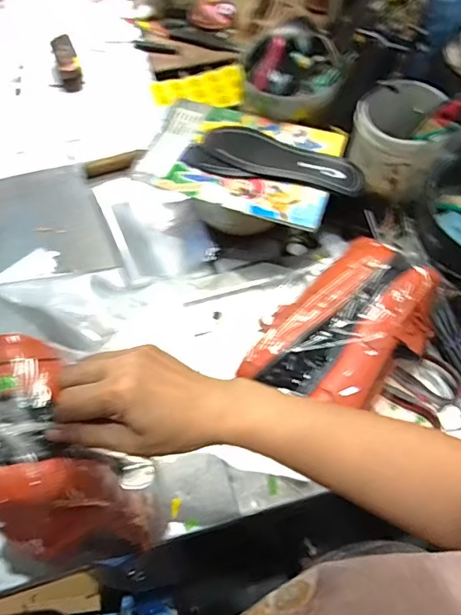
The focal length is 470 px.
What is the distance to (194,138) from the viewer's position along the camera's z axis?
651 mm

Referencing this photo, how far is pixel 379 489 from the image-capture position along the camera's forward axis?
303 mm

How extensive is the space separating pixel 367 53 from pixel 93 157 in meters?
0.438

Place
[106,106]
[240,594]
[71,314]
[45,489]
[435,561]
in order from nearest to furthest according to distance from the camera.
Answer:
[435,561]
[45,489]
[71,314]
[106,106]
[240,594]

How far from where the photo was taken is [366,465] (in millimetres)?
303

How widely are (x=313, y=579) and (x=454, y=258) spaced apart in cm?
45.1

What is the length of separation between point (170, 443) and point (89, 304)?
1.172 feet

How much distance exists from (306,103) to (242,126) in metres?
0.093

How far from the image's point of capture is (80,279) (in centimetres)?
62.2

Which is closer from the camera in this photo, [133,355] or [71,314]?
[133,355]

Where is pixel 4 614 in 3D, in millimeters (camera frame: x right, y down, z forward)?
(-455, 619, 947)

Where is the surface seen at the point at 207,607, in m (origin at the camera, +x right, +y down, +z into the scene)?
(-0.052, 0.685, 1.072)

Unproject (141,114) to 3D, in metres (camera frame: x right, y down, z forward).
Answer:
(-0.152, -0.330, 0.802)

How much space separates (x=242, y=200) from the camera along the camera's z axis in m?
0.594

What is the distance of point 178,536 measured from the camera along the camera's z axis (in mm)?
497

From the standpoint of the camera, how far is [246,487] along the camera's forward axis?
1.717 feet

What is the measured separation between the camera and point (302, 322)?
20.00 inches

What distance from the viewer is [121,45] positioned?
2.906 ft

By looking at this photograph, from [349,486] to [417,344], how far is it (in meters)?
0.262

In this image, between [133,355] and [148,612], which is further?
[148,612]

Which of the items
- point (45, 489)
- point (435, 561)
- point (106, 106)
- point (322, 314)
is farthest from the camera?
point (106, 106)

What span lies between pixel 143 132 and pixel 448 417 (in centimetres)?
61.9

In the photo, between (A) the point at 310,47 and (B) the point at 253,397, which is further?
(A) the point at 310,47
